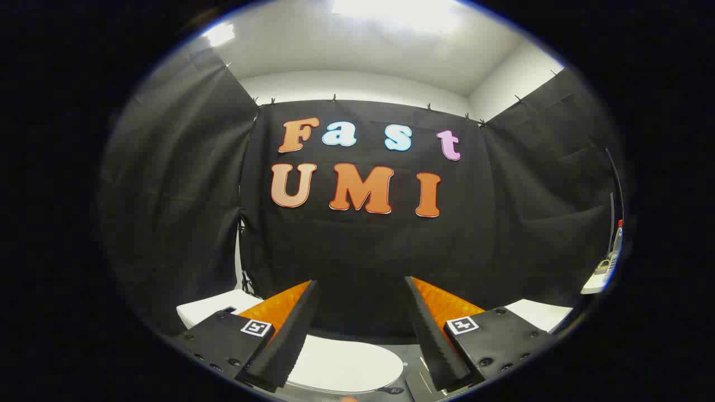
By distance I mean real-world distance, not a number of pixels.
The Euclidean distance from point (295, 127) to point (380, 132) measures 0.628 m.
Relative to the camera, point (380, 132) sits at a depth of 1.143 m.
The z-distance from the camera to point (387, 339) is 0.948 m.
